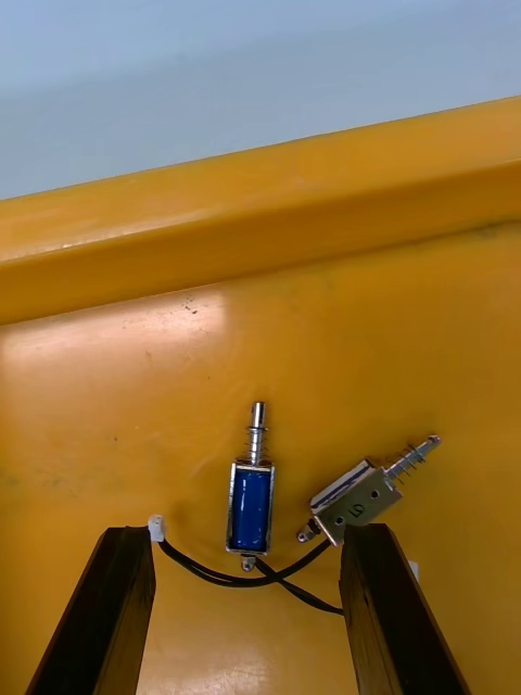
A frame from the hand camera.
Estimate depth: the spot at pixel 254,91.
16.6 cm.
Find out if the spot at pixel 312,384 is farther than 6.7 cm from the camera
Yes.
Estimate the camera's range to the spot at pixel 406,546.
16.2 cm.
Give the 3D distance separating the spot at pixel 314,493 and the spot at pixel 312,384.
4.2 cm.
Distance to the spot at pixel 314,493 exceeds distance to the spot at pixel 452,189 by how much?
5.7 cm.
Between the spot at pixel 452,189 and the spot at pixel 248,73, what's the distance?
10.3 cm.
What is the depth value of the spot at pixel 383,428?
16.3 cm.
